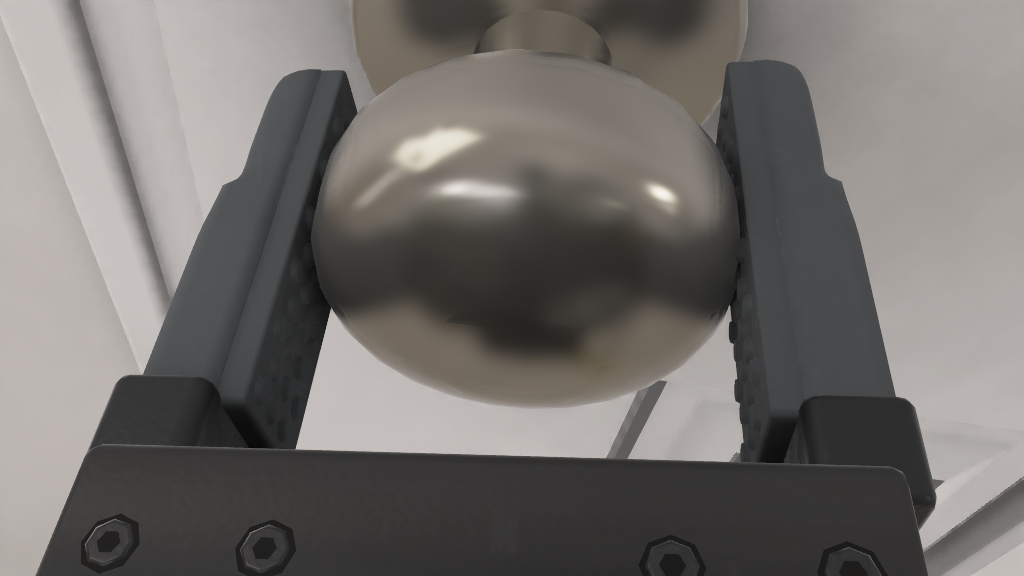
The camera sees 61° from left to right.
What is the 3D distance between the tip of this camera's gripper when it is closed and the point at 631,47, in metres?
0.018

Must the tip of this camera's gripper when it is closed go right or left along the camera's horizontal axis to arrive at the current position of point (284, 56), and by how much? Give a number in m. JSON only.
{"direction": "left", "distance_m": 0.043}

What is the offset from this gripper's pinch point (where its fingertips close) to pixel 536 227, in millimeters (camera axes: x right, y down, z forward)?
(-1, 20, -37)

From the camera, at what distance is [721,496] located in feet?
0.224

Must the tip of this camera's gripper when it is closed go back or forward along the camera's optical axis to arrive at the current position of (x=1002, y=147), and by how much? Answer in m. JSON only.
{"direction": "forward", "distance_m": 0.028}

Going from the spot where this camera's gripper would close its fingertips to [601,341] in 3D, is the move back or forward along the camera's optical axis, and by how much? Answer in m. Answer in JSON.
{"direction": "back", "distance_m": 0.028}

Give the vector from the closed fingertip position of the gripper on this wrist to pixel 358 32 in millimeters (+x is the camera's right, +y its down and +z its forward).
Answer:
(-28, -14, 11)

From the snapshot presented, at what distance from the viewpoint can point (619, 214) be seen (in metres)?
0.091

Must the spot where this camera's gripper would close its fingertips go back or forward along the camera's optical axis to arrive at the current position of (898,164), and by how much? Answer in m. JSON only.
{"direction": "forward", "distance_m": 0.033}

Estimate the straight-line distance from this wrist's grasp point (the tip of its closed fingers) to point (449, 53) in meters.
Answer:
0.018

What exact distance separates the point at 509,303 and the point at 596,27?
5.4 cm

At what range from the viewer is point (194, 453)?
7.5 centimetres

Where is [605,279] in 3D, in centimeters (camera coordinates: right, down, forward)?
(1.0, -0.1, 9.5)

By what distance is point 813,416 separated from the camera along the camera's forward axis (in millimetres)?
82

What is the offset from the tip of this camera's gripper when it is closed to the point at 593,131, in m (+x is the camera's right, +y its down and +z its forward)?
(0.005, 0.010, -0.038)

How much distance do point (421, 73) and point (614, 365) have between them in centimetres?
4.1

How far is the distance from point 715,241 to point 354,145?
0.137 ft

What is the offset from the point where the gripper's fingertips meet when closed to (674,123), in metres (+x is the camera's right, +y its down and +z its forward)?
(0.014, 0.008, -0.032)

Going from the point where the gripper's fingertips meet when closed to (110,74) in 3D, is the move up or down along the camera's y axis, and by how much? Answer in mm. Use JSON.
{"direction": "up", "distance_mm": 29}

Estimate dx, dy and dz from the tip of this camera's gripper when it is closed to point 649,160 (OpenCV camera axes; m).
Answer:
(0.011, 0.013, -0.037)
